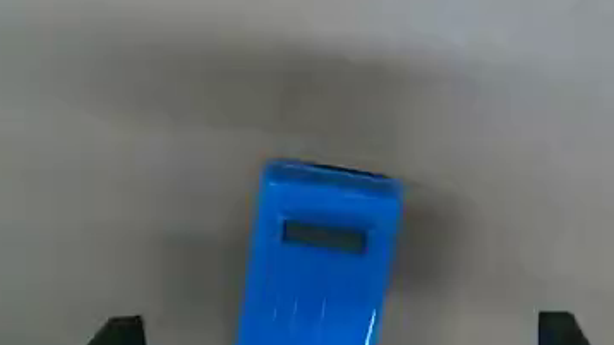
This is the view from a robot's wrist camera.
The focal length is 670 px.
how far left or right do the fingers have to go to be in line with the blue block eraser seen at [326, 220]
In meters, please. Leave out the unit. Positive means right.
-0.012
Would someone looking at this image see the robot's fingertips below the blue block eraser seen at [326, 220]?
yes
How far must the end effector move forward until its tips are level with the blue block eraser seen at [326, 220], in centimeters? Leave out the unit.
8.1
